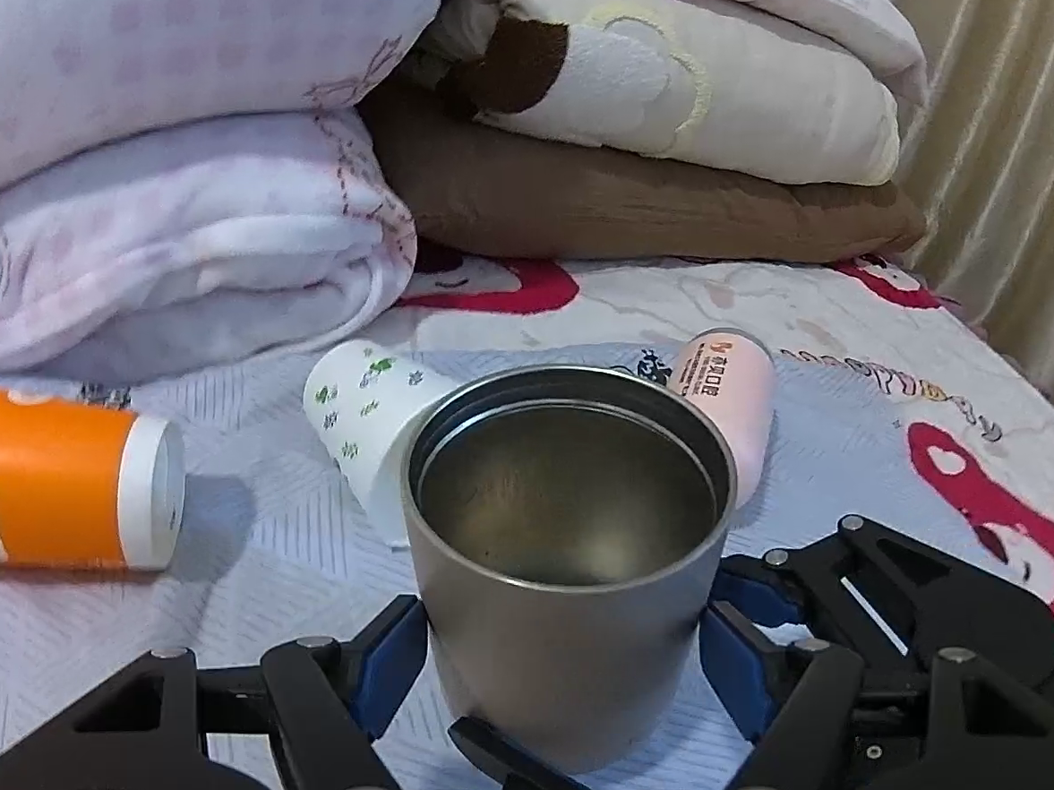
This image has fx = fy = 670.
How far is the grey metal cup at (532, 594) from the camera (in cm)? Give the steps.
Physical span ~ 8.9 cm
Edges: (489, 720), (610, 371)
Apparent span = sqrt((610 - 489)**2 + (720 - 371)**2) = 369 px
Depth = focal length * physical span / apparent span = 670 * 8.9 / 369 = 16.2 cm
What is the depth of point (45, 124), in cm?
22.6
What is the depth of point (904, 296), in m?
0.722
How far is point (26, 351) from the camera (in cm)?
27.4
